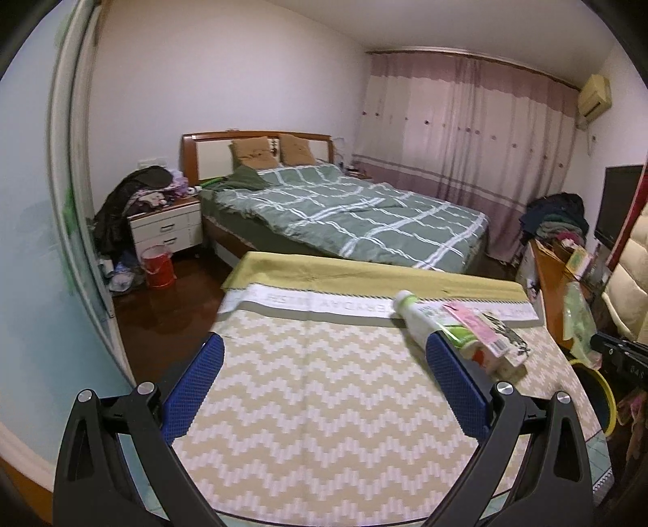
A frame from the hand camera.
Out of the bed near x=344, y=207 and the small carton near x=502, y=353, which is closer in?
(1) the small carton
(2) the bed

(1) the small carton

distance the red bucket near x=158, y=266 and the pink packet near x=466, y=320
(1) 3.39 m
(2) 1.73 m
(3) 0.89 m
(4) 6.62 m

(2) 1.73 m

Find which of the red bucket near x=158, y=266 and the pink packet near x=466, y=320 lies farther from the camera.
(1) the pink packet
(2) the red bucket

(2) the red bucket

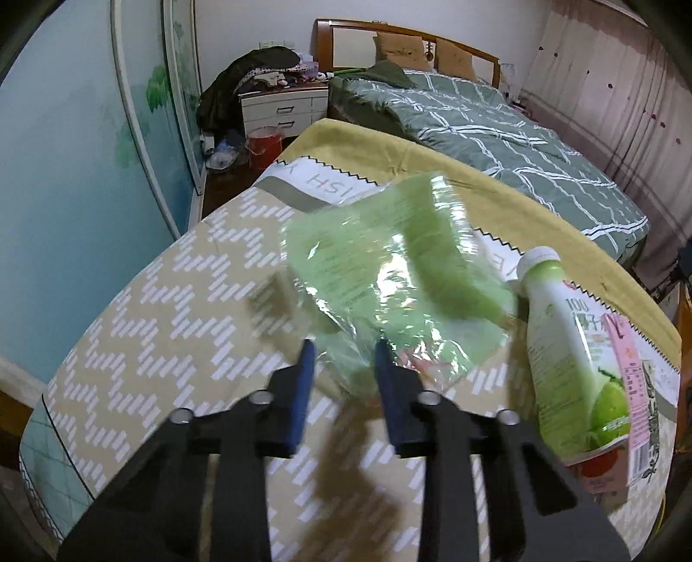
Out of the spot at pixel x=479, y=99 and the crumpled green plastic wrapper near x=389, y=268, which is closer in?
(1) the crumpled green plastic wrapper near x=389, y=268
(2) the spot at pixel x=479, y=99

(1) the crumpled green plastic wrapper near x=389, y=268

distance the crumpled green plastic wrapper near x=389, y=268 and the spot at pixel x=479, y=99
(1) 2.24 m
(2) 8.16 m
(3) 4.28 m

(1) 2.24 m

Find which of the spot at pixel x=181, y=169 and the spot at pixel x=180, y=314 lies farther from the camera.
(1) the spot at pixel x=180, y=314
(2) the spot at pixel x=181, y=169

(2) the spot at pixel x=181, y=169

